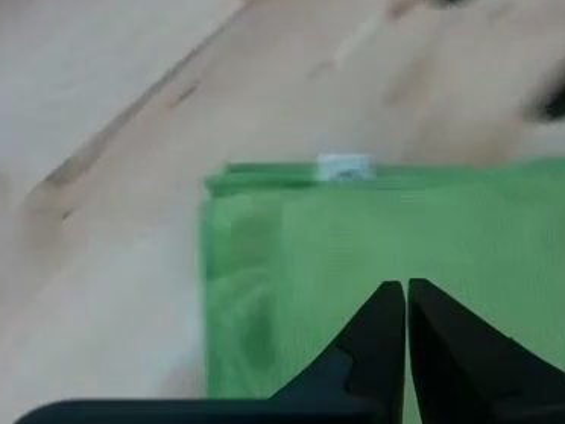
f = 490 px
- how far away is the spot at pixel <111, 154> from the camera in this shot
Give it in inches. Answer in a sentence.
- Along the camera's viewing axis, the spot at pixel <111, 154> is 8 in out.
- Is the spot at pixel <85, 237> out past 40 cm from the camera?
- No
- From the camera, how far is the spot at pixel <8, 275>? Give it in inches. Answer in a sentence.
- The z-distance from the camera to the spot at pixel <8, 275> is 8 in.
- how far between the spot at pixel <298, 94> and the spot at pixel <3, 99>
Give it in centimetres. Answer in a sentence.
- The 3D distance between the spot at pixel <298, 94> and the spot at pixel <3, 99> comes to 12 cm.
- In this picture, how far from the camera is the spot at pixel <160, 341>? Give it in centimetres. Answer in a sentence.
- The spot at pixel <160, 341> sits 19 cm from the camera.
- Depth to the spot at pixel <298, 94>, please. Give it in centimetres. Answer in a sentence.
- From where the picture was taken, the spot at pixel <298, 94> is about 22 cm away.
